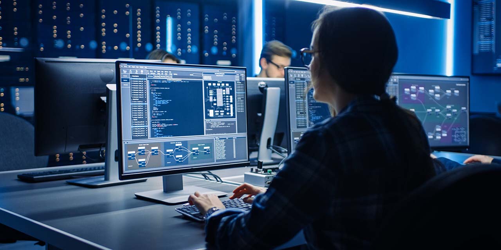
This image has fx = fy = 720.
Q1. farther from camera: the point at (155, 80) or the second monitor located at (301, 105)?
A1. second monitor located at (301, 105)

Q2. Tell me which of the computer monitor located at (180, 123) and the point at (15, 140) sits nearer to the lens.
A2. computer monitor located at (180, 123)

Q3. I'd like the distance from the camera to the monitor stand located at (109, 151). Give it in m. Number only.
A3. 3.01

Q4. Depth to the point at (4, 145), please. Give it in m. Number only.
A4. 3.62

Q5. Need depth of the point at (125, 129) from the camera. Give it in m. Number only.
A5. 2.57

Q6. If I drew a straight line from the point at (4, 145) to the monitor stand located at (109, 151), how long would it be? Give it in m. Number only.
A6. 0.89

